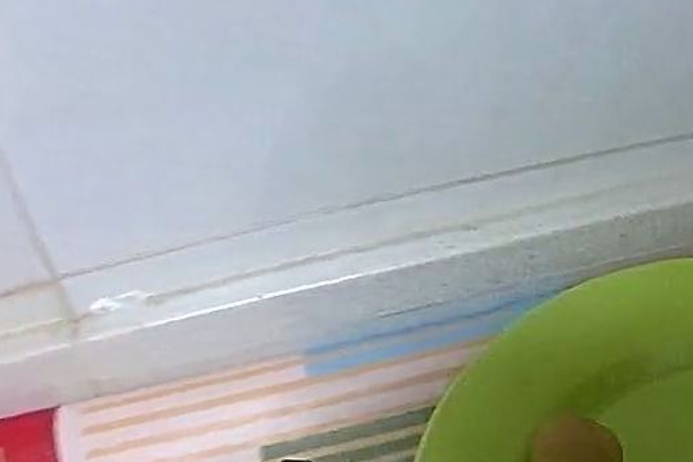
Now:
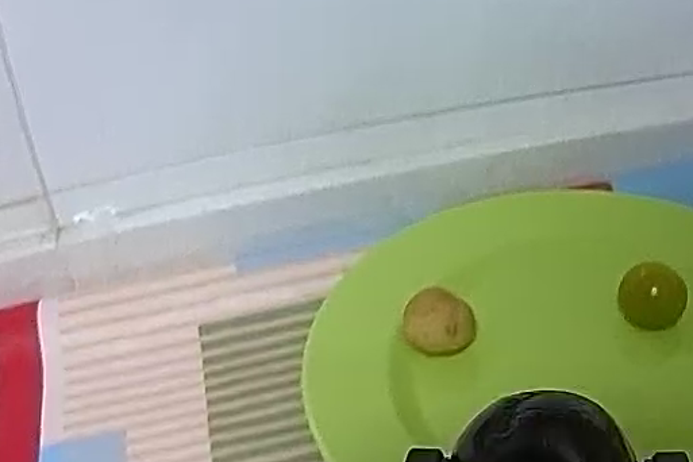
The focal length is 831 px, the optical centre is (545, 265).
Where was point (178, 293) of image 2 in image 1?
[233, 404]
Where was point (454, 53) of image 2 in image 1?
[583, 88]
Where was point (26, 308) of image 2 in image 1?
[42, 418]
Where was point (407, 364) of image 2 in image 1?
out of view
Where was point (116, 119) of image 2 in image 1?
[137, 186]
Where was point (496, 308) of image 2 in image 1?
[642, 429]
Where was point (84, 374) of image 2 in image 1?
out of view
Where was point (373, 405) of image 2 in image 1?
out of view
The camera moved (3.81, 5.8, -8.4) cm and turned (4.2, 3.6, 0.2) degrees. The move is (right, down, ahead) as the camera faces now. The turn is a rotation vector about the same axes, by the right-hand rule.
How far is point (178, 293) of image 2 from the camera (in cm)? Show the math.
Same point in image 1: (233, 404)
Lens distortion: too large to triangulate
Depth ≈ 35.7 cm
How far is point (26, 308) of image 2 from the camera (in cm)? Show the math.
Same point in image 1: (42, 418)
Lens distortion: too large to triangulate
Depth ≈ 33.9 cm
